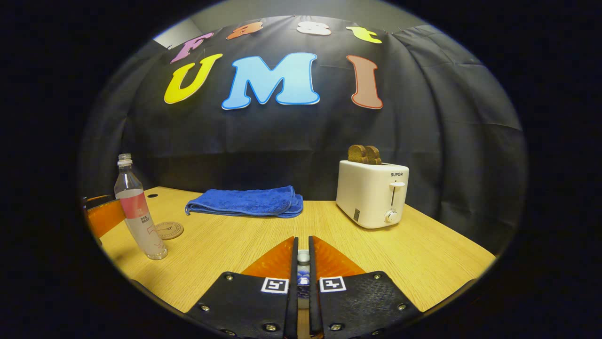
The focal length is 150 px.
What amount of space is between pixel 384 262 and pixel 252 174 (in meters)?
0.480

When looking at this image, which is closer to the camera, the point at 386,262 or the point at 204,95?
the point at 386,262

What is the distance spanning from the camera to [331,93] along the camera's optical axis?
46.2 centimetres

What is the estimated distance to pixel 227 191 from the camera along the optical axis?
49.0cm

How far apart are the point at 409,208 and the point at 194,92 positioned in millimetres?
954

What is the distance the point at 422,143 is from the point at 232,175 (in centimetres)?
75.6

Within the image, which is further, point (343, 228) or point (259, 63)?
point (259, 63)

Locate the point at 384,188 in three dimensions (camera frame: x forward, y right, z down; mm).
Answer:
(276, 171, 36)

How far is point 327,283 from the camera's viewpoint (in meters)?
0.061

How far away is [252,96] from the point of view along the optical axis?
0.443 meters

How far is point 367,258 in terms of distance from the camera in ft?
0.660

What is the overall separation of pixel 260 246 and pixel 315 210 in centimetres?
23.7

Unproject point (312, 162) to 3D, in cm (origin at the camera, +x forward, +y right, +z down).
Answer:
(50.2, 3.5, -4.1)

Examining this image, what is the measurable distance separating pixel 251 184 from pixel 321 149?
284mm

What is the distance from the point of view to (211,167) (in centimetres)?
49.1

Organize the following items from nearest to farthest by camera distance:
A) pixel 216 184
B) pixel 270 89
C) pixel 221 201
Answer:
pixel 221 201
pixel 270 89
pixel 216 184

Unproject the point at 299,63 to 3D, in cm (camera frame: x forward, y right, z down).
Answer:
(43.6, -0.7, -49.0)

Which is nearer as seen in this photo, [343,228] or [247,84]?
[343,228]

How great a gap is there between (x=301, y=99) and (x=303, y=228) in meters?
0.454

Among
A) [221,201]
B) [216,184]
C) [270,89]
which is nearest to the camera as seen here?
[221,201]

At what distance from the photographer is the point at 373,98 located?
1.568 feet

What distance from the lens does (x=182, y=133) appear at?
44.6cm

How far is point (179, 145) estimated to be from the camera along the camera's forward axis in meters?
0.455
